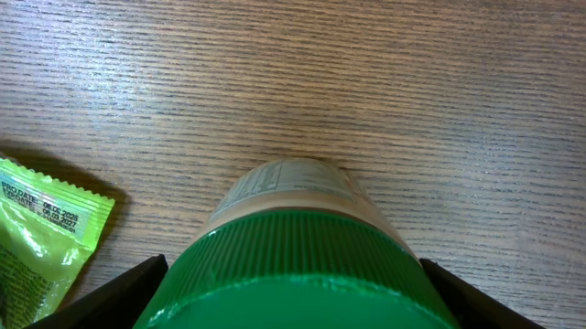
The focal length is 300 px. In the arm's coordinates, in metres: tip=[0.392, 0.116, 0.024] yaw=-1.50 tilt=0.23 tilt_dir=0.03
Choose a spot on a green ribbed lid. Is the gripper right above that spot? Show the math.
Green ribbed lid: at (291, 269)
Spot straight below the gripper: (289, 227)
Offset right in the picture ≈ 0.001 m
Offset up in the picture ≈ 0.027 m (measured in the arm's xy plane; from this camera angle, the point appears below the landing spot)
Picture right, in the arm's axes = (cos(yaw), sin(yaw)) = (cos(-1.50), sin(-1.50)) = (0.071, -0.997)
Picture up, in the arm's axes = (-sin(yaw), cos(yaw)) = (0.997, 0.071)
Move = offset right * picture right + offset up * picture up = 0.001 * (0.071, -0.997) + 0.027 * (0.997, 0.071) = (0.027, 0.001) m
New position = tip + move = (0.392, 0.116) + (0.027, 0.001) = (0.419, 0.117) m
Distance to move = sqrt(0.027^2 + 0.001^2) = 0.027 m
Lined up (within 0.02 m)? 0.027 >= 0.02, so no
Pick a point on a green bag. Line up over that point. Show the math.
Green bag: at (53, 214)
Spot straight below the gripper: (289, 227)
Offset right in the picture ≈ -0.096 m
Offset up in the picture ≈ 0.008 m
Picture right, in the arm's axes = (cos(yaw), sin(yaw)) = (cos(-1.50), sin(-1.50)) = (0.071, -0.997)
Picture up, in the arm's axes = (-sin(yaw), cos(yaw)) = (0.997, 0.071)
Move = offset right * picture right + offset up * picture up = -0.096 * (0.071, -0.997) + 0.008 * (0.997, 0.071) = (0.001, 0.096) m
New position = tip + move = (0.392, 0.116) + (0.001, 0.096) = (0.393, 0.212) m
Distance to move = sqrt(0.001^2 + 0.096^2) = 0.096 m
Already lined up (within 0.02 m)? 0.096 >= 0.02, so no
